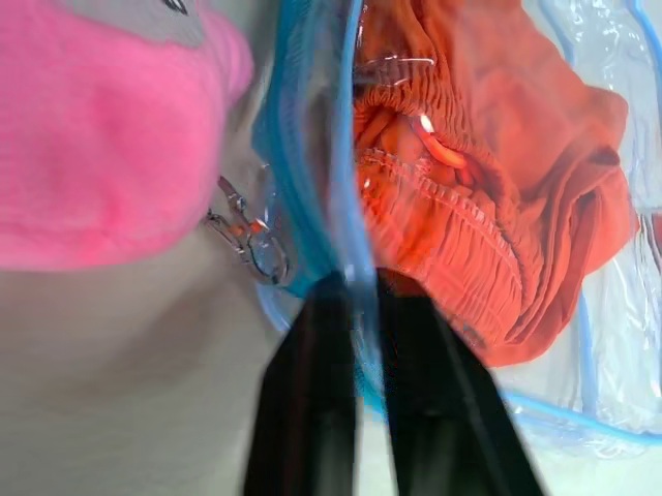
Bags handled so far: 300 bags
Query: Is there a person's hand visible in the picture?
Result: No, only a black gripper.
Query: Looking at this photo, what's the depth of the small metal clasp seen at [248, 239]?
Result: 11.1 centimetres.
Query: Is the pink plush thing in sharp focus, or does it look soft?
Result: It looks soft and slightly blurry.
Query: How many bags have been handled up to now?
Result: 300 bags
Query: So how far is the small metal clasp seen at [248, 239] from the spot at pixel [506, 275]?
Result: 8.7 centimetres.
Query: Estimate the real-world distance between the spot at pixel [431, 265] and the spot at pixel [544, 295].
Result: 5.4 centimetres.
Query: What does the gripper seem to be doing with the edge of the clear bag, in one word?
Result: Gripping
